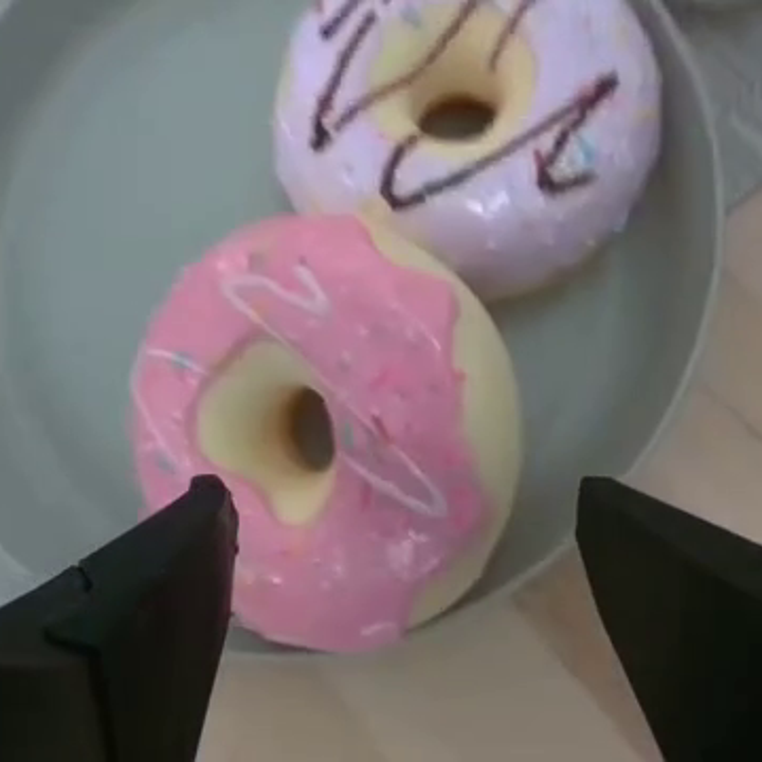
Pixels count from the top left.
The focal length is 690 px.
Q1. What's the vertical misalignment between the gripper heading and the plate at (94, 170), seen in the wrist cam? [inches]
A1. Roughly 1.8 inches up.

Q2. Which way to the donut at (320, 329) from the tool tip, left or right?
A2. Going by the photo, left.

Q3. Could you work out how far sideways the hand needs to shift to line up with the plate? [inches]
A3. 3.1 inches to the left.

Q4. What's the along-axis gap between the gripper tips and the donut at (320, 329)? [inches]
A4. Looks like 0.8 inches.

